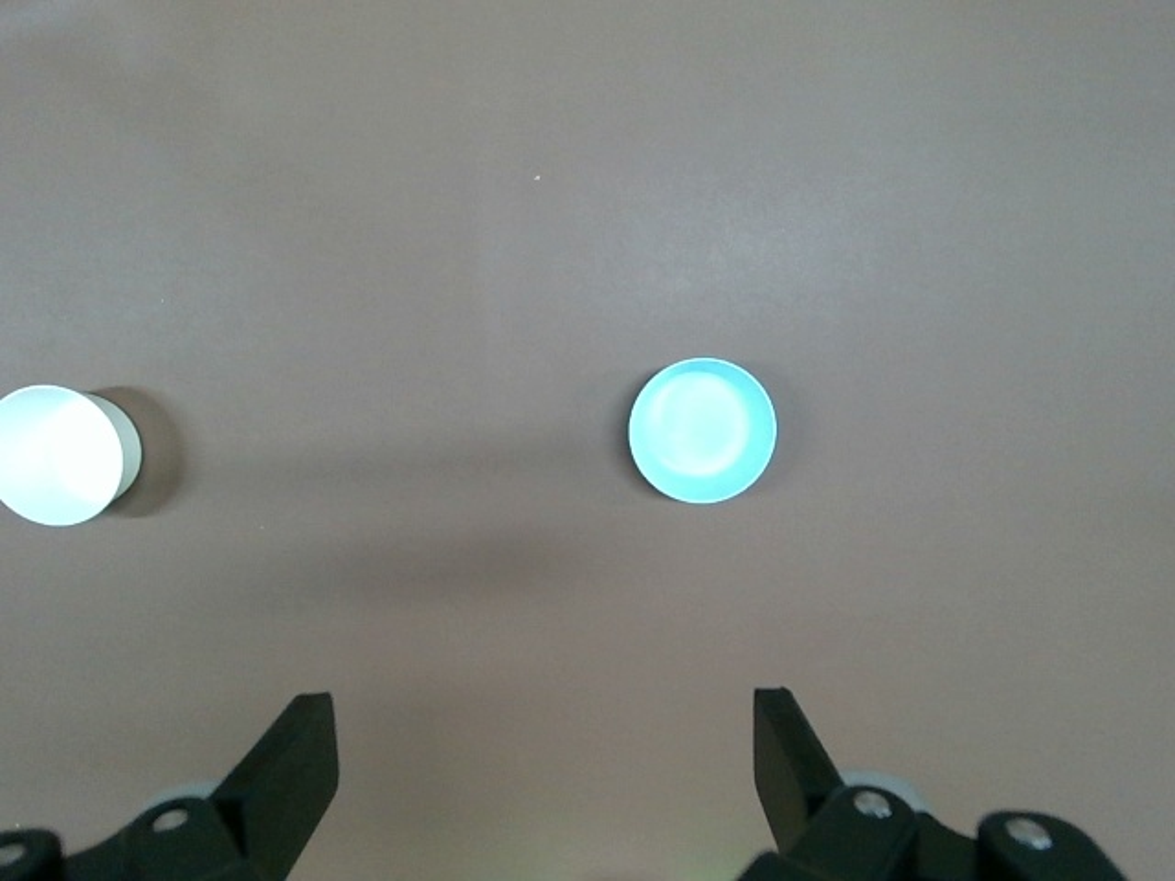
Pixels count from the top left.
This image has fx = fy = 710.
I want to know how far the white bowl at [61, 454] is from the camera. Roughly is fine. About 23 in.
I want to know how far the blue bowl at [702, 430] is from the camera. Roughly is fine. About 24 in.
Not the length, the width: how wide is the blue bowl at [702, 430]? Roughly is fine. About 5 in.
